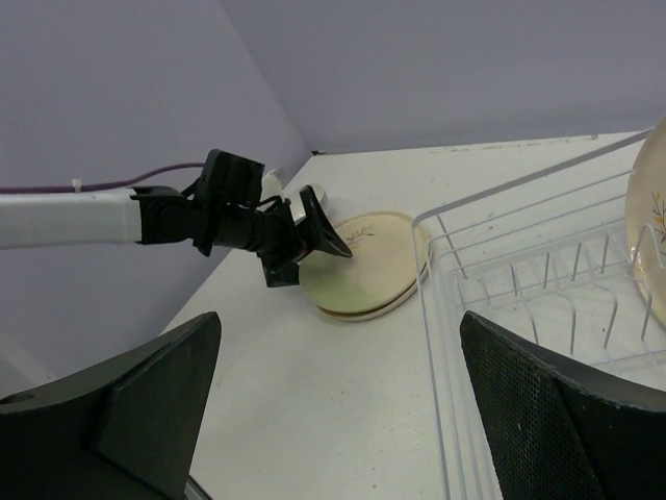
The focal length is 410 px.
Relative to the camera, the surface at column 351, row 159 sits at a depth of 94.7cm.
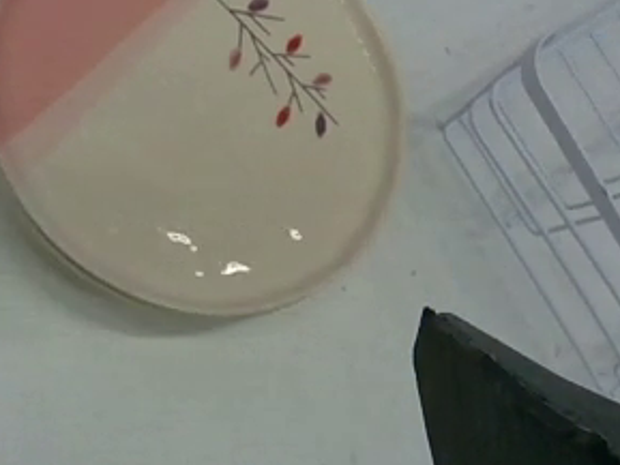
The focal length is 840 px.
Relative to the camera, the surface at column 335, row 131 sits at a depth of 41.8cm.
